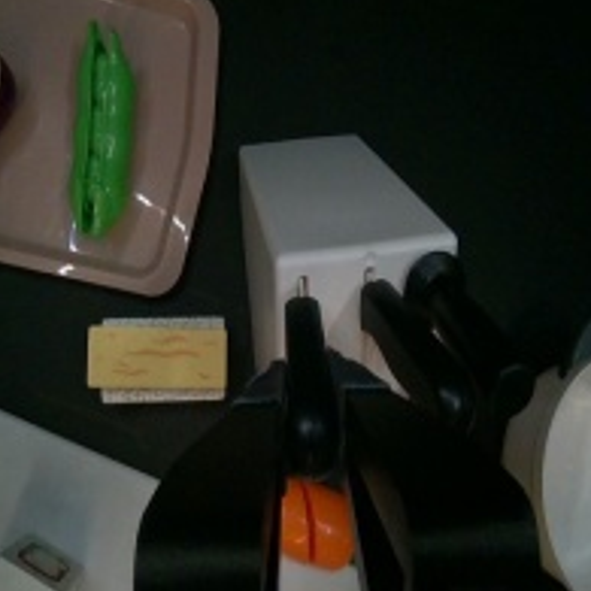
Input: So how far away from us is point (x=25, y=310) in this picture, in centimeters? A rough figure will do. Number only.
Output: 29
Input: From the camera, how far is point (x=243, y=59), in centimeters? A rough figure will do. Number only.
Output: 32
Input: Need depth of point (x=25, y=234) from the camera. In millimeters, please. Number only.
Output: 285
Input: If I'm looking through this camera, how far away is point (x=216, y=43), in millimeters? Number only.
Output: 307
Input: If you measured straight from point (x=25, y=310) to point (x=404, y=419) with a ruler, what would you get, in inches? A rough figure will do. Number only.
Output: 11
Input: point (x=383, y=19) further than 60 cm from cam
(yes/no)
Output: No.
